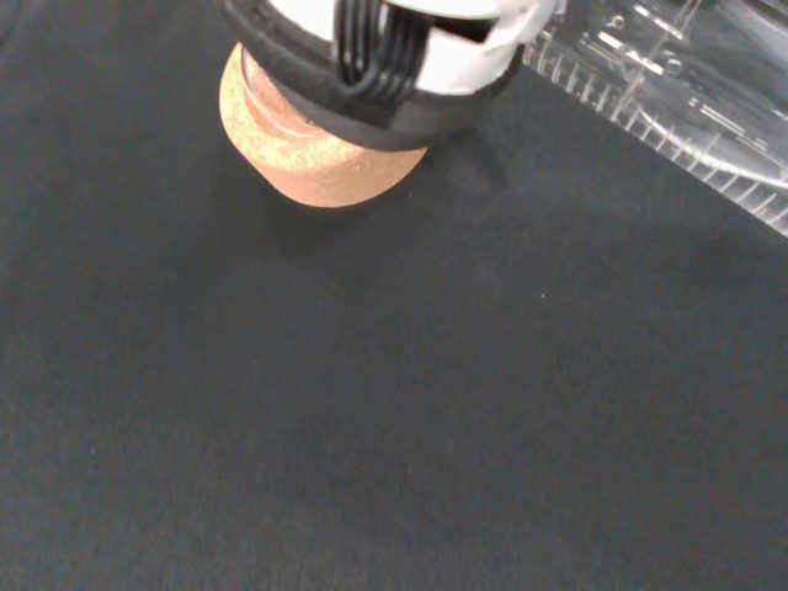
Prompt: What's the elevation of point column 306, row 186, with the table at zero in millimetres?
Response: ~17mm

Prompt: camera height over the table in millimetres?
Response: ~241mm

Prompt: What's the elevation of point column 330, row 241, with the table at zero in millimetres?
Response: ~0mm

